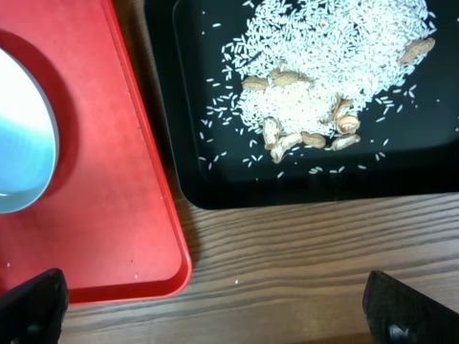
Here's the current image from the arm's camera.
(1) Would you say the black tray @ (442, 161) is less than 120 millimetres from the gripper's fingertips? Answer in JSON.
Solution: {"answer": false}
